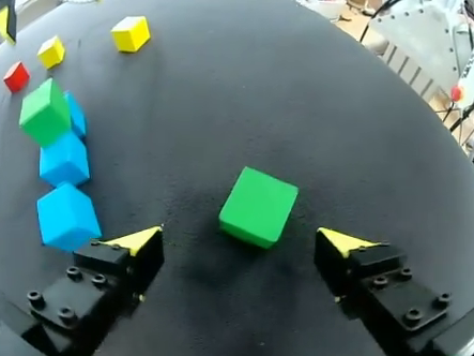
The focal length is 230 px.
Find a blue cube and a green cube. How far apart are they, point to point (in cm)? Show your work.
Blue cube: at (67, 218), depth ≈ 9.8 cm
Green cube: at (260, 203), depth ≈ 10.8 cm
Gap across the image ≈ 11.0 cm
Depth gap = 10.8 - 9.8 = 1.0 cm
Distance = sqrt(gap across the image^2 + depth gap^2) = sqrt(11.0^2 + 1.0^2) = 11.0 cm
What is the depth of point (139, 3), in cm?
31.0
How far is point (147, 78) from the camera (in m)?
0.198
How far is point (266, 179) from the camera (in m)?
0.115
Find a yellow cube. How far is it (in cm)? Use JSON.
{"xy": [132, 31], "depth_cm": 20.2}
